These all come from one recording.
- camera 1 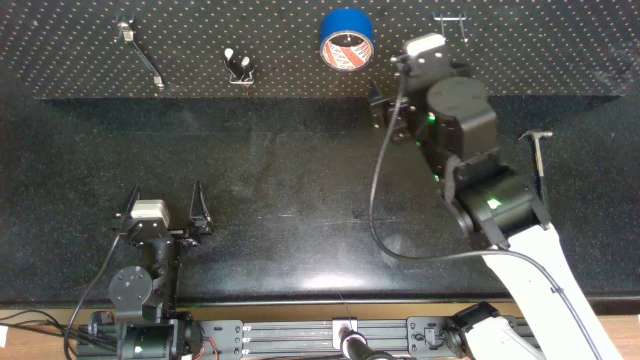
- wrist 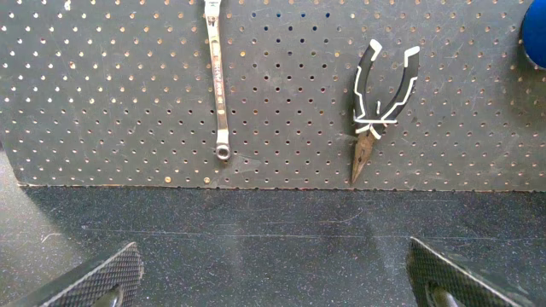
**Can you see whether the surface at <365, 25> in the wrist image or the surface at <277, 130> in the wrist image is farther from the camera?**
The surface at <277, 130> in the wrist image.

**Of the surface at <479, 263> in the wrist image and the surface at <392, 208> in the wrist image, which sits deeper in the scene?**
The surface at <392, 208> in the wrist image.

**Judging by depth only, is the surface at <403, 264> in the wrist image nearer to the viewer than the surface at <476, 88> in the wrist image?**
Yep.

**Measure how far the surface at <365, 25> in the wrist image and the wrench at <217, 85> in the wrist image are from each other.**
~17.1 centimetres.

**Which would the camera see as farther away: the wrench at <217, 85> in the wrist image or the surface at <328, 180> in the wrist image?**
The surface at <328, 180> in the wrist image.

